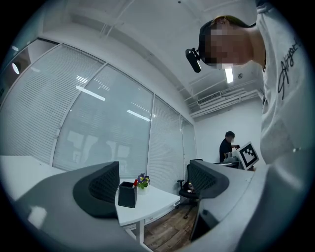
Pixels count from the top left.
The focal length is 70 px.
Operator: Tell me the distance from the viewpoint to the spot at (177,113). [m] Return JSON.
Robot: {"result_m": 2.14}
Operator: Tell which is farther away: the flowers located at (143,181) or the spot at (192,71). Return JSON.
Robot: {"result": "spot at (192,71)"}
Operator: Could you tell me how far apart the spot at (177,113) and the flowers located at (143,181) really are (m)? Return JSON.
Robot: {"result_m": 1.99}
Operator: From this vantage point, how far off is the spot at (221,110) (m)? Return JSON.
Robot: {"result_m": 2.51}
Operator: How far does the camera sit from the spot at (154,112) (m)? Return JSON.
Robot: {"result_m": 1.39}
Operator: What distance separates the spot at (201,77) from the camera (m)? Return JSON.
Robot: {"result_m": 2.04}
